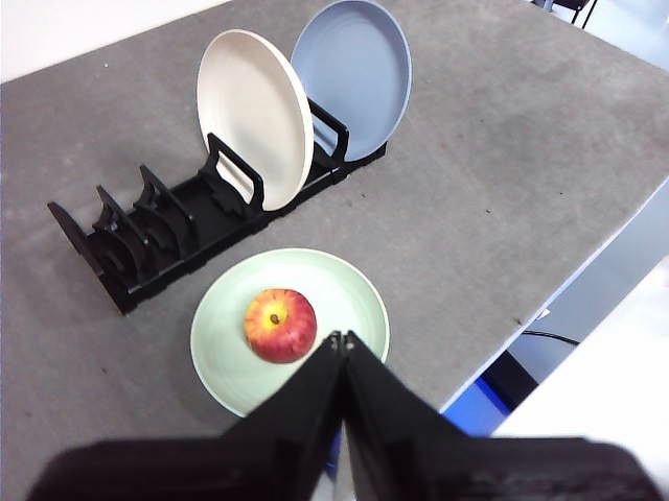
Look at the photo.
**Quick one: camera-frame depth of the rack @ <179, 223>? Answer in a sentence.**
The distance between the lens and the rack @ <179, 223> is 56.0 cm.

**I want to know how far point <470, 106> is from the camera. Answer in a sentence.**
The distance between the lens and point <470, 106> is 75.3 cm.

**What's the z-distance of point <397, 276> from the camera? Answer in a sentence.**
Point <397, 276> is at a depth of 56.2 cm.

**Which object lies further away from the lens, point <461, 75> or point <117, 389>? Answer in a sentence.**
In this photo, of point <461, 75> and point <117, 389>, the more distant one is point <461, 75>.

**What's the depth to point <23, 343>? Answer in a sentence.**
Along the camera's viewing axis, point <23, 343> is 49.0 cm out.

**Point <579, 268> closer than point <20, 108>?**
Yes

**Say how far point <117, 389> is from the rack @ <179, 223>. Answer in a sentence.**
A straight line from point <117, 389> to the rack @ <179, 223> would be 19.4 cm long.

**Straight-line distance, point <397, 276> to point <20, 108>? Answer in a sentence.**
A string stretched from point <397, 276> to point <20, 108> would measure 60.7 cm.

